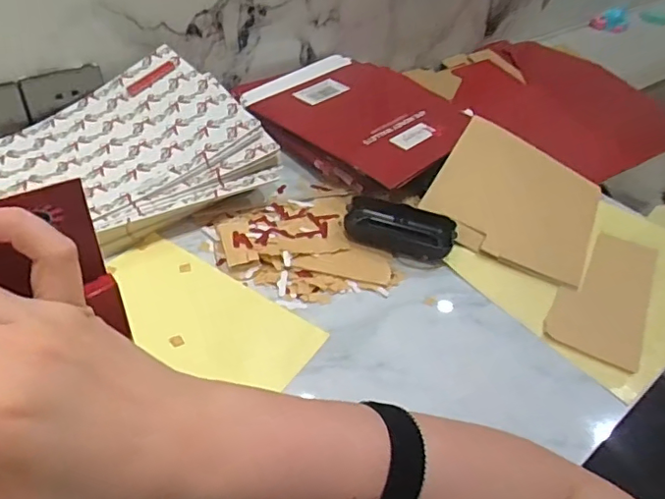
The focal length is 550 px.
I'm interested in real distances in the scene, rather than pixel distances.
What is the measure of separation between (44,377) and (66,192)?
0.08m

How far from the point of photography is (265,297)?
506 millimetres

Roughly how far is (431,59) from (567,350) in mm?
664

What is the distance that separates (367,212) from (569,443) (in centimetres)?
28.2

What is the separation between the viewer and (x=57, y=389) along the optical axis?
19.0 cm

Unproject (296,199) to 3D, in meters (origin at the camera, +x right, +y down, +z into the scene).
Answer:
(-0.041, -0.055, 0.616)

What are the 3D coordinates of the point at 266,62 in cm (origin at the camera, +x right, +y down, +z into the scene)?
(-9.1, -26.0, 76.6)

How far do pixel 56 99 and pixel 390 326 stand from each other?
43.3cm

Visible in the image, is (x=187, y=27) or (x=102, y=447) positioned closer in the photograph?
(x=102, y=447)

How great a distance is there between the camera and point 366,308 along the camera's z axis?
0.51 meters

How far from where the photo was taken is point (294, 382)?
1.485 ft

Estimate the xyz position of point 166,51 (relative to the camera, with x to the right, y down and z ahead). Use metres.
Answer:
(-0.192, -0.228, 0.637)

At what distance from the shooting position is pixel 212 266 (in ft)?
1.72

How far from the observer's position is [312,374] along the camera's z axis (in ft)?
1.49

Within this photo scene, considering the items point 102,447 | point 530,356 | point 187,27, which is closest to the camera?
point 102,447

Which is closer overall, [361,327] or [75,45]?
[361,327]

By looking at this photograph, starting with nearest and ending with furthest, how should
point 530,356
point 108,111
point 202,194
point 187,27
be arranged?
point 530,356 → point 202,194 → point 108,111 → point 187,27

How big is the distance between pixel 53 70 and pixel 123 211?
0.652ft

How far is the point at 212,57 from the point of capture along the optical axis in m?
0.70

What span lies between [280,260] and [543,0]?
91.5 centimetres

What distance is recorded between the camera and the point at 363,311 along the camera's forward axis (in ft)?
1.65

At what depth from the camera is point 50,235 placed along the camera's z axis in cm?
21.4

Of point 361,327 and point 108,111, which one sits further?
point 108,111
